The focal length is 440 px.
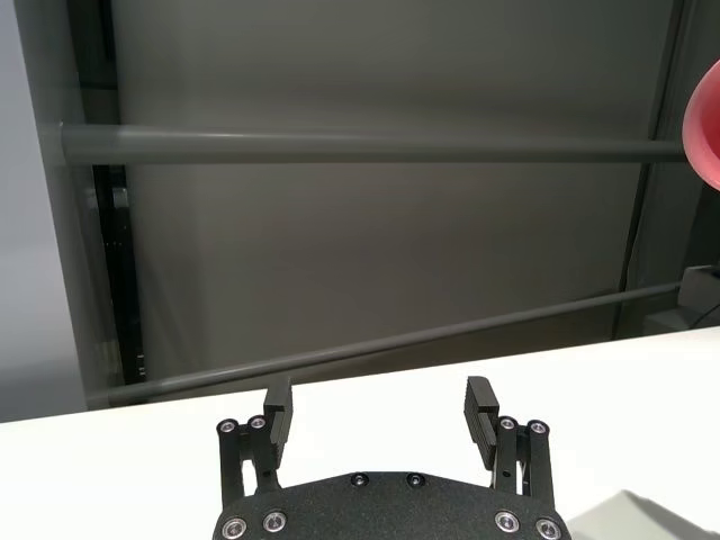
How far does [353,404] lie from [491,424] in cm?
28.4

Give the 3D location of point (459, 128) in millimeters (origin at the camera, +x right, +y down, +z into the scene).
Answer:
(220, -300, 938)

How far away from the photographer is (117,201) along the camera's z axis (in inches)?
28.90

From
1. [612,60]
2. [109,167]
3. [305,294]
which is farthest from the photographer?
[612,60]

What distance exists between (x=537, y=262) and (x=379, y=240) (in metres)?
0.473

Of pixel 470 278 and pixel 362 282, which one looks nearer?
pixel 362 282

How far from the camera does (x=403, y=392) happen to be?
435 millimetres

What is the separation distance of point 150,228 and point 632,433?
73.0cm

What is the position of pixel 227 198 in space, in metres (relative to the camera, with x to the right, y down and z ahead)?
(-0.226, -0.125, 0.775)

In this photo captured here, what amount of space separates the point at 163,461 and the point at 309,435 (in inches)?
4.46

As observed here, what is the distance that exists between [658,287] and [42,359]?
1.271 m

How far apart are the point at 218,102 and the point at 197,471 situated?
23.78 inches

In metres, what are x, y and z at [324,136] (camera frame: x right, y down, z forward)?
(-0.044, -0.185, 0.614)

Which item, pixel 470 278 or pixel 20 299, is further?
pixel 470 278

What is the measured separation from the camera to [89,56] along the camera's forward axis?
688 millimetres

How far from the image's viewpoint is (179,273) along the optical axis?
78.1cm

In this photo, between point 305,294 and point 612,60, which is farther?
point 612,60

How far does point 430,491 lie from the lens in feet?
0.337

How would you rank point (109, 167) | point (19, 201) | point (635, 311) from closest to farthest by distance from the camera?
point (19, 201) → point (109, 167) → point (635, 311)

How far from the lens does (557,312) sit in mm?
954

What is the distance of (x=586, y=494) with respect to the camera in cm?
31.1

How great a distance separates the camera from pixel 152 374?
0.827 meters

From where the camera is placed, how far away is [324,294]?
0.905 meters
